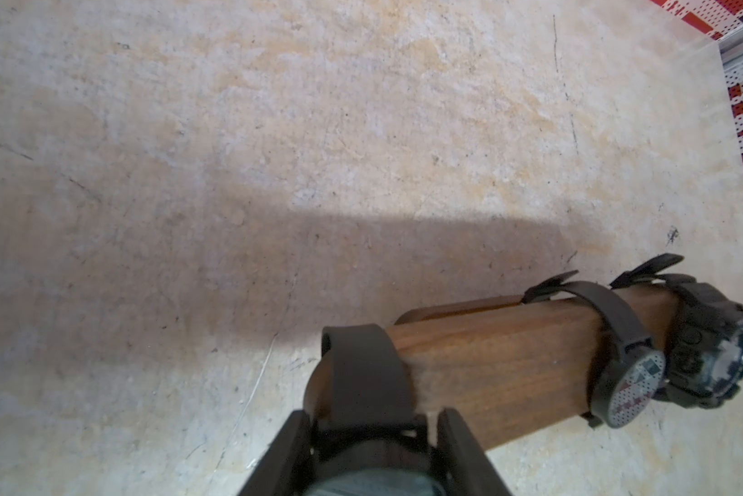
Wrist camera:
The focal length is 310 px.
How much does the wrist need to advance for the fingertips to be even with the black-strapped watch @ (713, 333) (cm)? Answer in JSON.
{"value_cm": 5.8}
Along the gripper's pointing direction, would the brown wooden stand @ (498, 358) lie beyond a 5 centimeters advance? Answer in JSON.
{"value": false}
Please check if the fingers are aligned to the brown wooden stand @ (498, 358) within 2.2 centimeters. Answer in JSON.
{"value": false}
gripper to the black-strapped watch @ (713, 333): go left or go right? Answer in JSON.
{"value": "right"}
